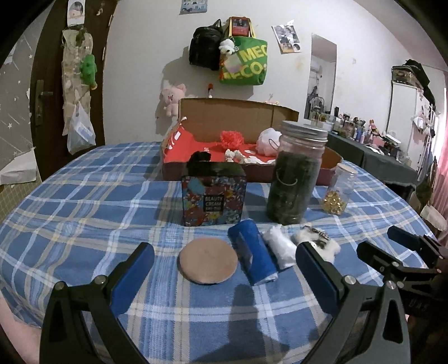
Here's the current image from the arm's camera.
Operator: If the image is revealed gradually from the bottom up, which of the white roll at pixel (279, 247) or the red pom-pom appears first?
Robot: the white roll
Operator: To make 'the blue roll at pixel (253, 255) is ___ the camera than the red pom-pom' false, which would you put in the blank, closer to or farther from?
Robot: farther from
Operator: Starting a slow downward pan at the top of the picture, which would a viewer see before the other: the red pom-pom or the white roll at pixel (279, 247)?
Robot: the red pom-pom
